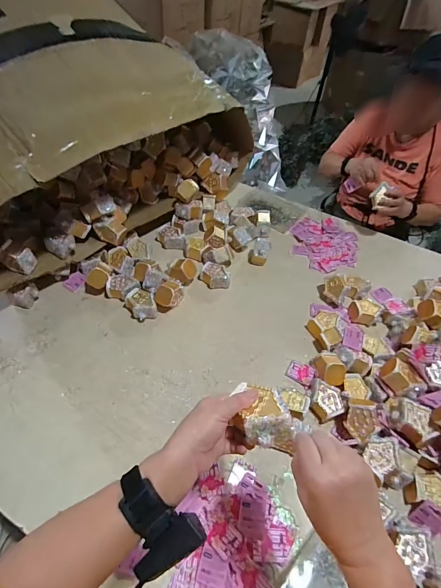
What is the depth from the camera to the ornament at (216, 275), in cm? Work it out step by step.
Edge pixels: (199, 276), (230, 276)
True size across the view: about 9.1 cm
Apparent size = 230 - 199 = 31 px
Focal length: about 320 px
Distance = focal length * true size / apparent size = 320 * 9.1 / 31 = 93.9 cm
